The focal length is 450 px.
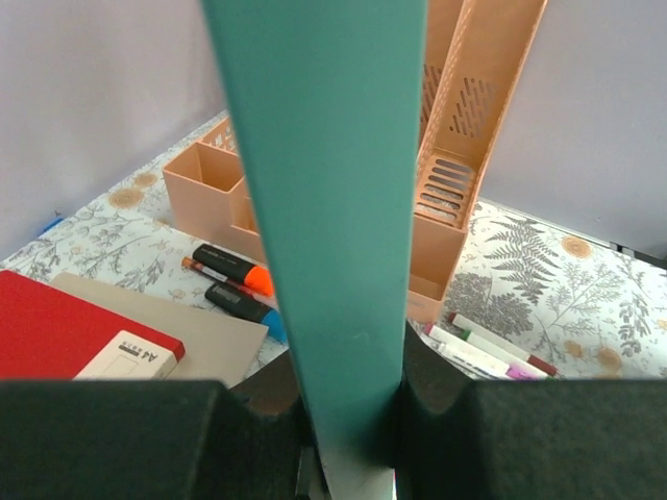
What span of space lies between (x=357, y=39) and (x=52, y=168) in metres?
0.585

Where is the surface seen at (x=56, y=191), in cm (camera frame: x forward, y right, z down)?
(54.5, -31.9, -6.8)

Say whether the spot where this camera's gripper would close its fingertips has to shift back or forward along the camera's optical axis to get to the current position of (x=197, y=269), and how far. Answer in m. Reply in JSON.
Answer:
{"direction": "forward", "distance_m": 0.362}

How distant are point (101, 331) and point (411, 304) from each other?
296 mm

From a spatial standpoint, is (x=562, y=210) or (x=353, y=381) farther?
(x=562, y=210)

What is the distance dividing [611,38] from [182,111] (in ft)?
1.924

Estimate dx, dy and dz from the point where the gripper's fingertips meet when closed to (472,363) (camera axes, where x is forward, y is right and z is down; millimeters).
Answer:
(292, 130, 94)

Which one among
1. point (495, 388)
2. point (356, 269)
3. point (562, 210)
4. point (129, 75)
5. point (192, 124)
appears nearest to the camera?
point (495, 388)

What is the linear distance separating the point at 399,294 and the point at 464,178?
2.106 feet

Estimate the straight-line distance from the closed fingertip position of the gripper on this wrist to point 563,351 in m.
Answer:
0.410

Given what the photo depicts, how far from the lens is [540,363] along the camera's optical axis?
1.462ft

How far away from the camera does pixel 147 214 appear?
0.571 meters

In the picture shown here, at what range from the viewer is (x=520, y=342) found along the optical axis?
1.552 feet

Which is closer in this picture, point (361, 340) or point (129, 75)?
point (361, 340)

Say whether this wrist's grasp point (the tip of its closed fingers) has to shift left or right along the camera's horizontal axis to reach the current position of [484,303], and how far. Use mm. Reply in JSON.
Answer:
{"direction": "right", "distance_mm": 165}

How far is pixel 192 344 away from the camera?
431mm

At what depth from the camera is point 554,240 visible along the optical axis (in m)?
0.593

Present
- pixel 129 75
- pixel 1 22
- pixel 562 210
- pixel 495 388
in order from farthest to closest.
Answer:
pixel 562 210, pixel 129 75, pixel 1 22, pixel 495 388

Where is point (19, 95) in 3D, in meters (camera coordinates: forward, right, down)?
(0.466, -0.308, -0.152)

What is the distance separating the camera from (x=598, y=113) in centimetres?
56.5

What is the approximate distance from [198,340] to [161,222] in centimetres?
19.3

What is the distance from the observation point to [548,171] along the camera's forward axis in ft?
2.106

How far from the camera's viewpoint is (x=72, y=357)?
40.2 cm

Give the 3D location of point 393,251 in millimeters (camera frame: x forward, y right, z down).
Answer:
(61, 8, 0)

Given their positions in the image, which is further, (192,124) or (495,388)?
(192,124)

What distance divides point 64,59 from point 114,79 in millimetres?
68

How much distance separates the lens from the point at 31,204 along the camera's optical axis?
523mm
